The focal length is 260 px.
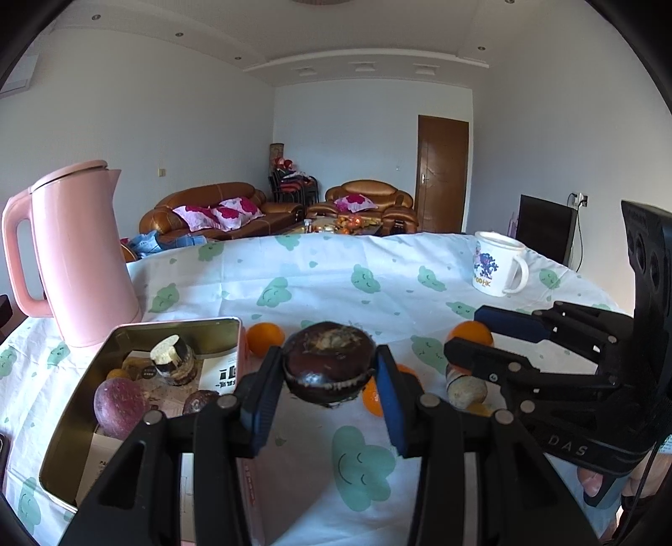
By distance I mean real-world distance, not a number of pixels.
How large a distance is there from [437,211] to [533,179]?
7.582 ft

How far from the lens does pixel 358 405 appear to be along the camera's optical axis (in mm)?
196

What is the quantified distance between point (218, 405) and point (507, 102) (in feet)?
11.457

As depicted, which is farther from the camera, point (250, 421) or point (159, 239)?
point (159, 239)

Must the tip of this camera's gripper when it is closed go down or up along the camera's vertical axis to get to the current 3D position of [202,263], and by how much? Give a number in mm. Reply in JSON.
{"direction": "up", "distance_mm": 74}

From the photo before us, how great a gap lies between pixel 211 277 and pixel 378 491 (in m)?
0.357

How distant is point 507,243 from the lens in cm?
38.5

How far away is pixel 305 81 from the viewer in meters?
3.550

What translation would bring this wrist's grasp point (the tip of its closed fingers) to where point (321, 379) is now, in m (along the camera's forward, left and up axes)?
(-0.034, 0.003, -0.001)

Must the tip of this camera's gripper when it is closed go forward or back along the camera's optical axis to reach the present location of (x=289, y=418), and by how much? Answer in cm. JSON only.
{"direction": "forward", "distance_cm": 5.4}

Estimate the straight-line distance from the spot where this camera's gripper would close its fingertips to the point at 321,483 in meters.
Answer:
0.094

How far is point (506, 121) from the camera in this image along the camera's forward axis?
1.983 metres

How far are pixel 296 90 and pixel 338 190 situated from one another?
2214 mm

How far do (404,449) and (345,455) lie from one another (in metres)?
0.114

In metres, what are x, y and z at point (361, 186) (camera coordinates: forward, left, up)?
(3.775, -0.511, 1.578)

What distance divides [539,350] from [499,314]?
0.631 feet

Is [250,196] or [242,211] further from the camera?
[250,196]

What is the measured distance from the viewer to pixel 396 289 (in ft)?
1.318

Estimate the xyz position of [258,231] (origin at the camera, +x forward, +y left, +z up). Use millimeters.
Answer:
(2624, 742, 598)

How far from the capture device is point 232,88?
9.193 feet

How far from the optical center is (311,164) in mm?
4186

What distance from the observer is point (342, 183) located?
4.187 meters

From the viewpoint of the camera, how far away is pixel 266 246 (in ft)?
1.361

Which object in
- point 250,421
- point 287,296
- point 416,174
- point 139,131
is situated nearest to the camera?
point 250,421

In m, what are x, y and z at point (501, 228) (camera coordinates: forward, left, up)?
(2.527, -2.077, 0.706)

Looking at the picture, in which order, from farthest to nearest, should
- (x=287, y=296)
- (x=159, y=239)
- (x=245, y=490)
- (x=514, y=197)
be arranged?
(x=514, y=197) → (x=159, y=239) → (x=287, y=296) → (x=245, y=490)

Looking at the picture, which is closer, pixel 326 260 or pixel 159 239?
pixel 326 260
